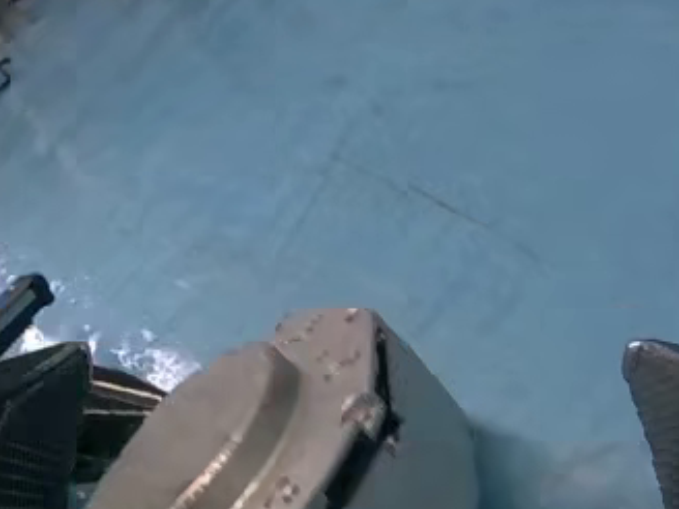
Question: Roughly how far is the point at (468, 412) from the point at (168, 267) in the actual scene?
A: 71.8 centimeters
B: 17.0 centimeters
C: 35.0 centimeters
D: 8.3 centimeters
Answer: B

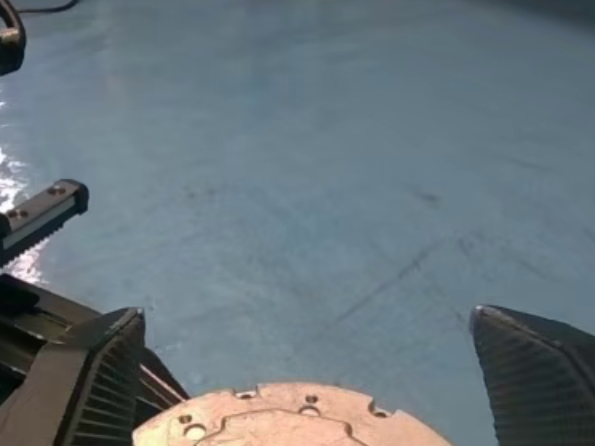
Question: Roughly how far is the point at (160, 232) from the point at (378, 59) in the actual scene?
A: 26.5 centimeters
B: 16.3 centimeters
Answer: A

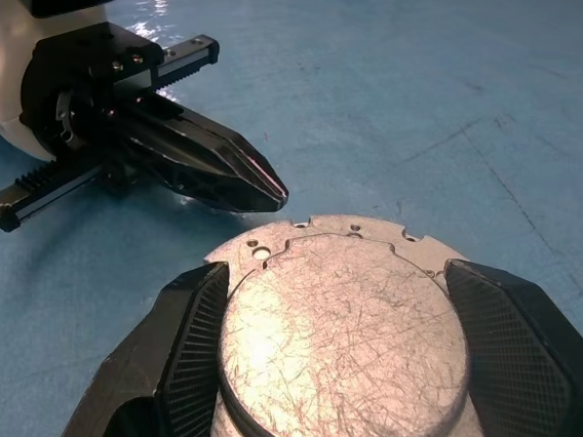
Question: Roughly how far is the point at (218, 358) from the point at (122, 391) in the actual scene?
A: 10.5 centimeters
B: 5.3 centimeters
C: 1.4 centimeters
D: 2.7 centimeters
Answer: D

